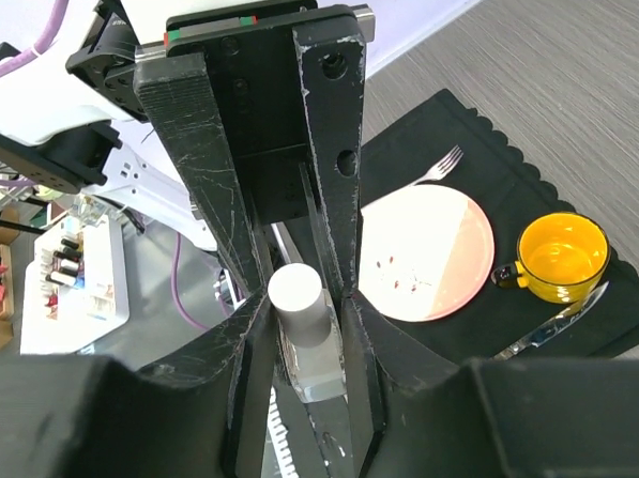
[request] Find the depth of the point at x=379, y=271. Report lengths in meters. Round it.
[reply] 0.62m
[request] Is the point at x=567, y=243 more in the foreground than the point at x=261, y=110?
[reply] no
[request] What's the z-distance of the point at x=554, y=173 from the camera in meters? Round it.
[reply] 0.58m
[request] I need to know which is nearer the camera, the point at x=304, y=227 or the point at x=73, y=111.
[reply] the point at x=73, y=111
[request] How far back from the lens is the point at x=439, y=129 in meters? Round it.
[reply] 0.68m
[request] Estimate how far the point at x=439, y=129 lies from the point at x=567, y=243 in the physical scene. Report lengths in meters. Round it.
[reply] 0.27m
